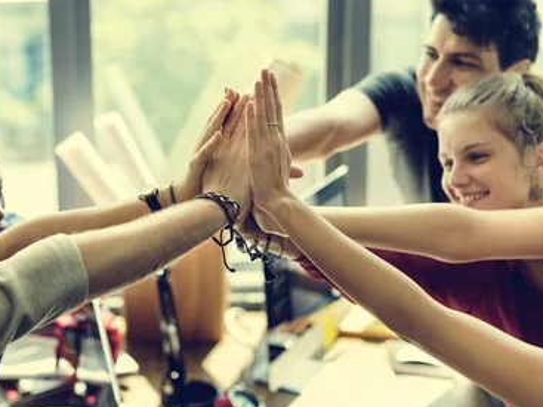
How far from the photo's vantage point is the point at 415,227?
4.72 ft

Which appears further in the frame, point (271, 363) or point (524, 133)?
point (271, 363)

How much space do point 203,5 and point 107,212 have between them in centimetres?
114

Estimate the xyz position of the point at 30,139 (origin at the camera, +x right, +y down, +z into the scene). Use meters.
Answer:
(-0.67, -0.18, 2.41)

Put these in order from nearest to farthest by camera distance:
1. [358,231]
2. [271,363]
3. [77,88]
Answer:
1. [358,231]
2. [271,363]
3. [77,88]

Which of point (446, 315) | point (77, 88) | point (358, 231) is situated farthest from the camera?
point (77, 88)

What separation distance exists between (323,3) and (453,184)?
984 millimetres

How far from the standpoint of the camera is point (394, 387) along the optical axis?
6.39 feet

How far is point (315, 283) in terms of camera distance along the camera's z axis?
2.06 metres

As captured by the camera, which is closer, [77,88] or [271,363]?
[271,363]

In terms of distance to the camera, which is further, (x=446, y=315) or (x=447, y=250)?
(x=447, y=250)

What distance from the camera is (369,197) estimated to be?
2.52 m

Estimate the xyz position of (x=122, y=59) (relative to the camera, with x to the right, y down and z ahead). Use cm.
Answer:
(-41, -40, 240)

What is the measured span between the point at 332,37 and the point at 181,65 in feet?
1.41

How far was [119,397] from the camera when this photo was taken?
5.65 ft

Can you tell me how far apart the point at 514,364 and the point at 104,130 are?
3.95ft

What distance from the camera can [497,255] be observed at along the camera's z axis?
56.5 inches

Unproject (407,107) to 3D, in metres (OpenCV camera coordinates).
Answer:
(0.33, -0.23, 2.11)

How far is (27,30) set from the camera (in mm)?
2349

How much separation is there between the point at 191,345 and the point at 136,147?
0.51 meters

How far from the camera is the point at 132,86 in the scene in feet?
7.98

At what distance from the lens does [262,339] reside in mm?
1977

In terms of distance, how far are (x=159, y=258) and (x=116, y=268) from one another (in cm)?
8
